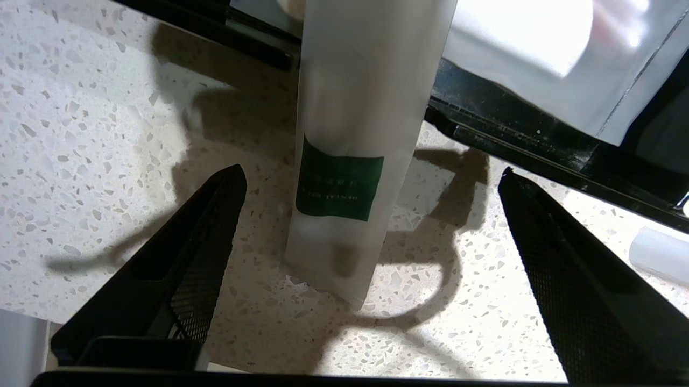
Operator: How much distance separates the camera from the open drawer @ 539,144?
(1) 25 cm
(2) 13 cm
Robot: (2)
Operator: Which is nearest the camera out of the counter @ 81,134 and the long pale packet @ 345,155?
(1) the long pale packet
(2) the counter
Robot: (1)
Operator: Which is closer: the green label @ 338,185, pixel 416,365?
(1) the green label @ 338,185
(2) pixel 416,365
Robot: (1)
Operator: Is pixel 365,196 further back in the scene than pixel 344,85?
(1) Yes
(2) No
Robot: (1)
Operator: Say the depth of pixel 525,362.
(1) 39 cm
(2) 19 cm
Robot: (2)
